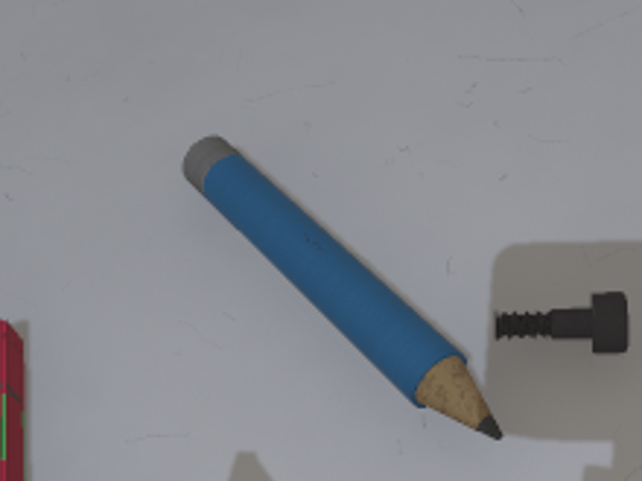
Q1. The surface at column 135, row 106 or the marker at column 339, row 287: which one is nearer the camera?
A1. the marker at column 339, row 287

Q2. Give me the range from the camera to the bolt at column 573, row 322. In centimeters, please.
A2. 23.3 cm

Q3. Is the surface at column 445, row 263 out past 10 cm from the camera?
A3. yes

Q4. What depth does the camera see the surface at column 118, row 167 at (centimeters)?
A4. 32.1 cm

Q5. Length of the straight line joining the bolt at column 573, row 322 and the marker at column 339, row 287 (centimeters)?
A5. 5.9 cm

